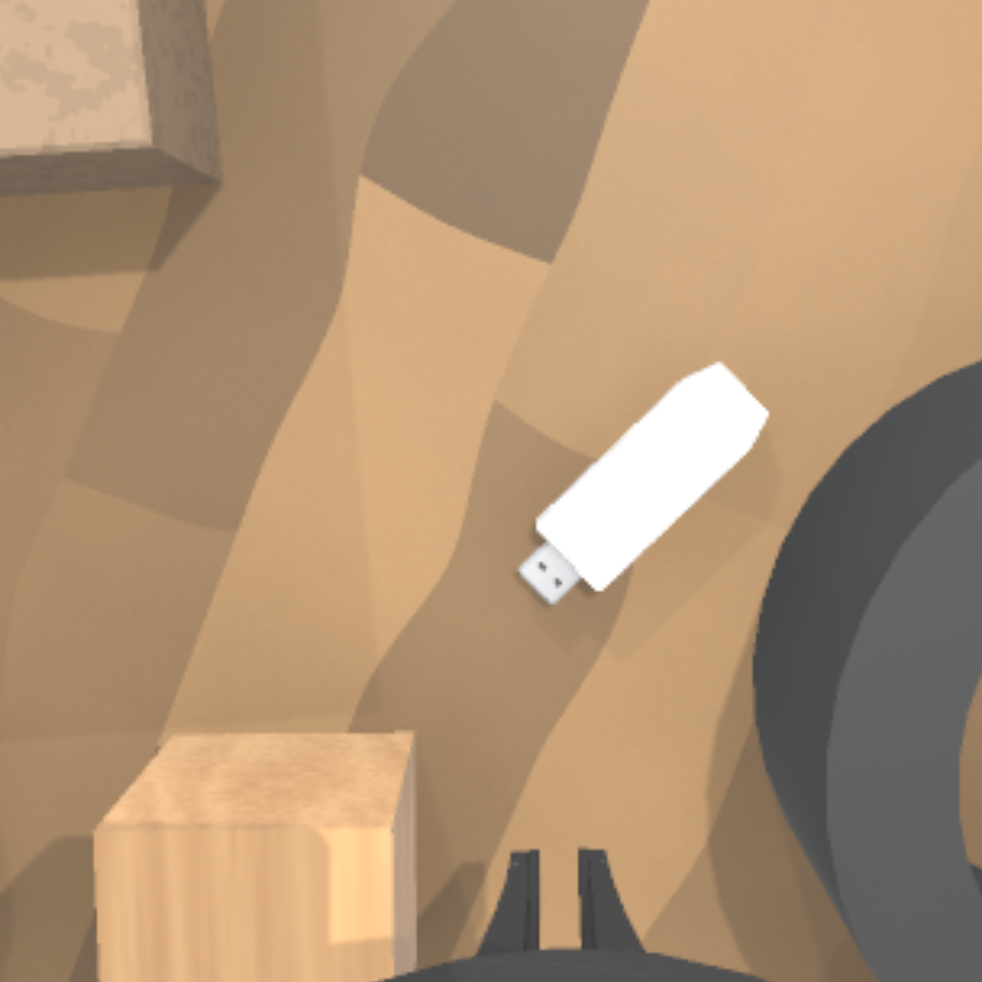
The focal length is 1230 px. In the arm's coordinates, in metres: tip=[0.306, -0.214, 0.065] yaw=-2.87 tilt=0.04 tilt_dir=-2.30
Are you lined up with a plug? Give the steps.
Plug: at (644, 482)
Where the gripper would land: (549, 776)
Offset right in the image ≈ 0.015 m
Offset up in the image ≈ 0.050 m
Image right, in the arm's axes = (cos(yaw), sin(yaw)) = (cos(-2.87), sin(-2.87)) = (-0.963, -0.268)
Image up, in the arm's axes = (-sin(yaw), cos(yaw)) = (0.268, -0.963)
Move = offset right · image right + offset up · image up = 0.015 · (-0.963, -0.268) + 0.050 · (0.268, -0.963) = (-0.001, -0.052) m
New position = tip + move = (0.306, -0.214) + (-0.001, -0.052) = (0.305, -0.266) m
Length of the move = √((-0.001)² + (-0.052)²) = 0.052 m
Lined up (within 0.02 m)? 0.052 ≥ 0.02, so no
